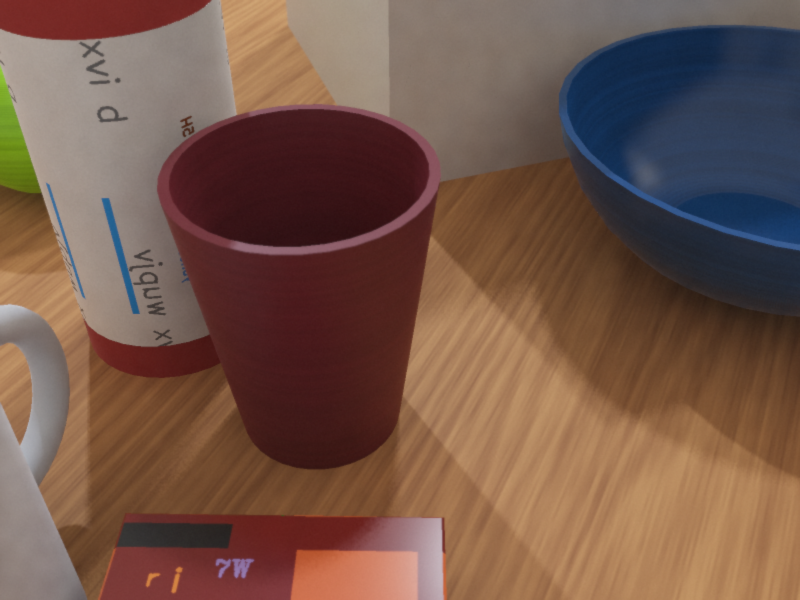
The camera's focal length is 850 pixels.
Work out which of the point at (512, 82) and the point at (419, 535) is closer to the camera.
=> the point at (419, 535)
Would you say the cup @ (315, 304) lies more than 150 millimetres from where the camera is? Return a boolean.
=> true
how far the cup @ (315, 304) from the point at (366, 511)
=> about 76 millimetres
From where this photo was taken, how far away is the point at (282, 95)?
=> about 459 millimetres
Which one is less deep in the scene, the point at (99, 39) or the point at (366, 511)?
=> the point at (99, 39)
Depth check: which is nearer the camera, the point at (380, 589) or the point at (741, 265)?
=> the point at (380, 589)
I'd like to know the distance between the point at (419, 535) and the point at (512, 82).
=> about 224 millimetres
